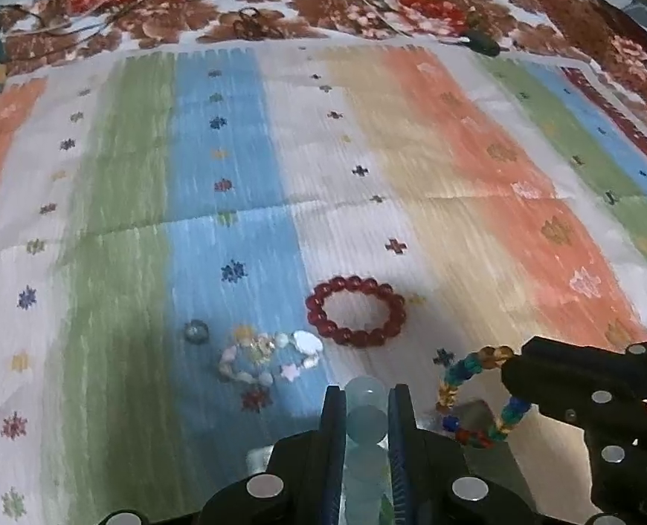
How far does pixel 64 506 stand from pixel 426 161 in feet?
1.54

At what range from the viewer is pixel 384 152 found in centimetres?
49.8

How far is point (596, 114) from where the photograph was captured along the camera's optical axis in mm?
675

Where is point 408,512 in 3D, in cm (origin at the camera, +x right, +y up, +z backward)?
(1.4, -4.4, -7.1)

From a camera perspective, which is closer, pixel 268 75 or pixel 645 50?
pixel 268 75

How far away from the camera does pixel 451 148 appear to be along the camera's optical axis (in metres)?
0.52

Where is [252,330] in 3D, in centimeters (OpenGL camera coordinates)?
(-5.4, -5.1, -33.8)

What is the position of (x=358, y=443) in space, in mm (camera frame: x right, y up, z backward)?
(9, -48, -114)

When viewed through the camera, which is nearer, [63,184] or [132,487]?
[132,487]

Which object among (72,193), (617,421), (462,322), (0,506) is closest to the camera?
(617,421)

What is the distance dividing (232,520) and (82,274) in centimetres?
34.9

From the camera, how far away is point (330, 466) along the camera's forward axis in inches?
3.32

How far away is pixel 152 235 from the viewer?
392 millimetres

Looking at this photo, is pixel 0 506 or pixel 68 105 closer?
pixel 0 506

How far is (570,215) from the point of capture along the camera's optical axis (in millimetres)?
463

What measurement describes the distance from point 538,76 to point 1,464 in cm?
92.8

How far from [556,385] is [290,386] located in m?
0.20

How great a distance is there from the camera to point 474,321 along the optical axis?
13.99 inches

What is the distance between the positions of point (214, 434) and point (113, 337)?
0.11 meters

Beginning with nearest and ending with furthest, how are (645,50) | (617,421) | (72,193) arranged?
(617,421), (72,193), (645,50)

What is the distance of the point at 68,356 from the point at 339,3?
0.78 metres

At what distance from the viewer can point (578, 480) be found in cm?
26.2

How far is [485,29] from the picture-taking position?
0.81m
